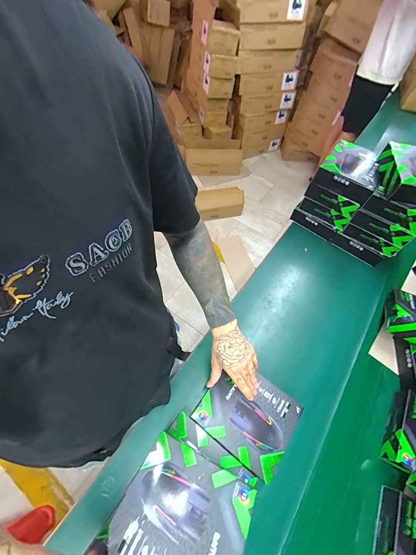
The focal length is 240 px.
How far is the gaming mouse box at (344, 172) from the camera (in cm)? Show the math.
Endpoints: (321, 164), (374, 189)
Physical size ≈ 17.8 cm
Size in the image = √((374 - 321)² + (189 - 164)²) = 59 px
Depth = focal length · physical size / size in the image = 240 · 17.8 / 59 = 72.4 cm
